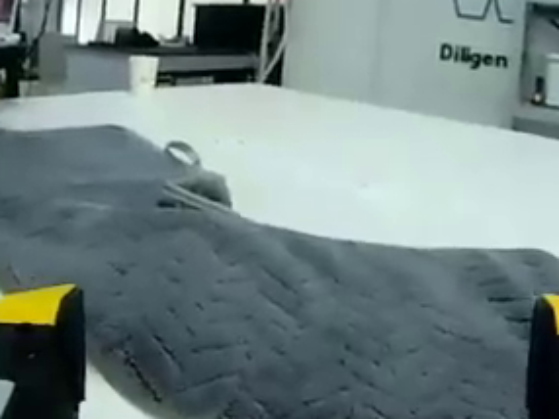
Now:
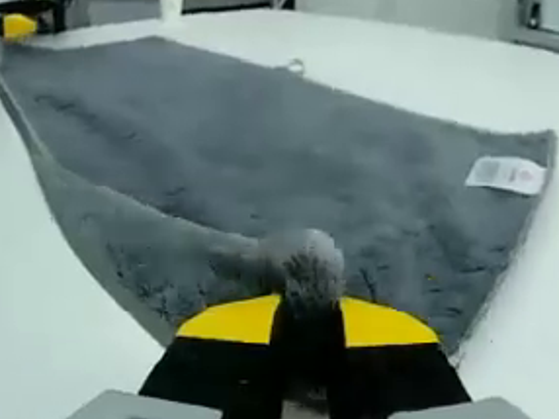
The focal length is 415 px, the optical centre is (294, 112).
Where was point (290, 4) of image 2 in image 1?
[277, 71]
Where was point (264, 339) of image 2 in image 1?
on the gripper
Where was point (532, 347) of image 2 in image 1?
out of view
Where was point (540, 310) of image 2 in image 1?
out of view
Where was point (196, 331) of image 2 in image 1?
on the gripper
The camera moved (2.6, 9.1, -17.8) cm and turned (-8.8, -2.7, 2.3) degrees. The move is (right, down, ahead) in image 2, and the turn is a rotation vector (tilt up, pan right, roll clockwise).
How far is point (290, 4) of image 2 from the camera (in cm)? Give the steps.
Same point in image 1: (277, 71)
Lens distortion: small
Without the rotation = (277, 71) rotated by (8.8, 2.7, -2.3) degrees = (293, 6)
Shift in x = 293 - 290 = 3 px, too small to triangulate
Depth by eye ≈ 326.9 cm
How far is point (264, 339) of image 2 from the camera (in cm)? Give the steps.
Same point in image 1: it moves with the camera, so can't triangulate
Depth by eye ≈ 8.5 cm
